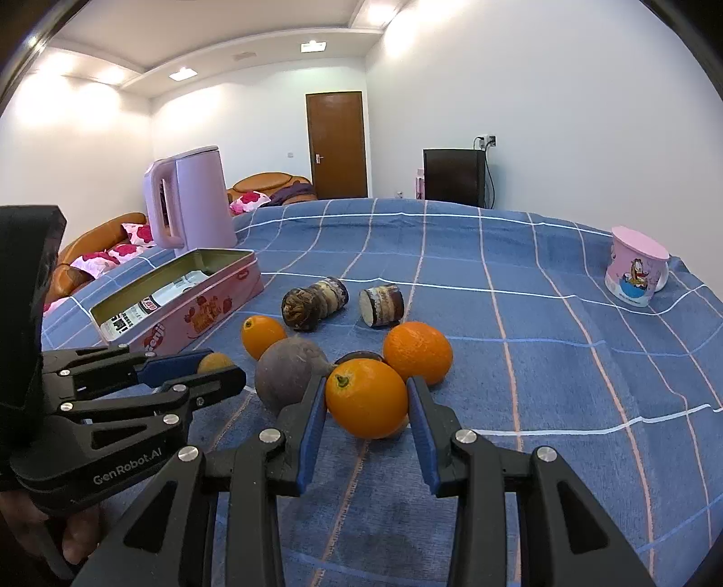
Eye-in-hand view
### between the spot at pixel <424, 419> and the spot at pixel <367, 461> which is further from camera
The spot at pixel <367, 461>.

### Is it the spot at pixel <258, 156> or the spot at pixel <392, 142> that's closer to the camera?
The spot at pixel <392, 142>.

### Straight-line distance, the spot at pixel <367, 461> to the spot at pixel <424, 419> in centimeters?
7 cm.

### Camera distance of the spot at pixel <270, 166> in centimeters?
367 cm.

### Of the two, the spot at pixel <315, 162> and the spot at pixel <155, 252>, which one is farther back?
The spot at pixel <315, 162>.

